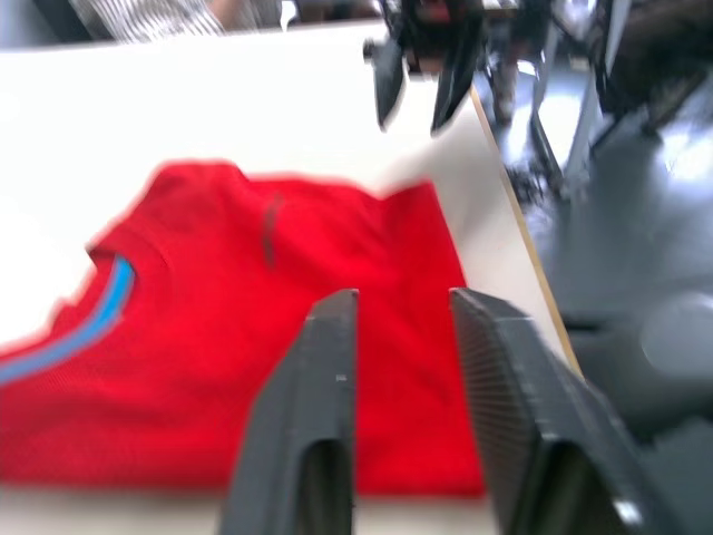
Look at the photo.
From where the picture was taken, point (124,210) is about 32 cm away.
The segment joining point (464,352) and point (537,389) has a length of 3 cm.
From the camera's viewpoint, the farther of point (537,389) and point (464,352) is point (464,352).
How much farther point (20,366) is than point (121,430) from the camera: 3 cm.
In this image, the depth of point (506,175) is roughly 31 cm.
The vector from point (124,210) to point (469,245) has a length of 24 cm.
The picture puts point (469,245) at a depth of 26 cm.
